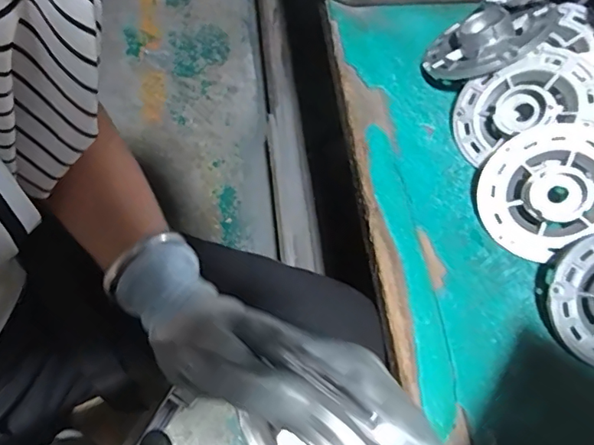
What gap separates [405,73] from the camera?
55.1 cm

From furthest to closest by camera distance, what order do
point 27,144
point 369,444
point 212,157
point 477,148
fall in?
point 212,157 > point 477,148 > point 27,144 > point 369,444

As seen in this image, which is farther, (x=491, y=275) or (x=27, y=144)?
(x=491, y=275)

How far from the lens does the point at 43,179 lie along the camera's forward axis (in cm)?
28.4

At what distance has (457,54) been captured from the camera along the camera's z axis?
0.534 meters

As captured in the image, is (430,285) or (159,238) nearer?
(159,238)

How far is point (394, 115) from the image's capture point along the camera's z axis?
528mm

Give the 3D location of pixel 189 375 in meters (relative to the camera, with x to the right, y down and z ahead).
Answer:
(-0.048, 0.067, 0.212)

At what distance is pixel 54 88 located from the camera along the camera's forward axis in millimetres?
248

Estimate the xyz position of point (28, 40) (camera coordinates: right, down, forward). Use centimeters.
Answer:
(-13.2, -9.0, 23.2)

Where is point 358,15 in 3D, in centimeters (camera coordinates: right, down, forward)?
(5.8, -22.0, 57.8)

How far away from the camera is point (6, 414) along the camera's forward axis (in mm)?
380

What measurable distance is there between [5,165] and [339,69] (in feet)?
1.245

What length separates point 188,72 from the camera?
1.398 meters

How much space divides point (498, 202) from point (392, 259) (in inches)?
4.00

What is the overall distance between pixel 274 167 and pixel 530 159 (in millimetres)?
647

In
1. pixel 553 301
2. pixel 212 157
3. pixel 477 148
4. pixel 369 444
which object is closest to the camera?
pixel 369 444

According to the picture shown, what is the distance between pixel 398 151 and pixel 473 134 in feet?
0.221

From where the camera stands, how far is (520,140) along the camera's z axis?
475 millimetres

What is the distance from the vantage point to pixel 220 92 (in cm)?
137.0

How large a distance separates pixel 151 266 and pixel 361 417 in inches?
5.71

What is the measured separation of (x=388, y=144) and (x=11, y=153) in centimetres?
35.1

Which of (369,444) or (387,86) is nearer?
(369,444)
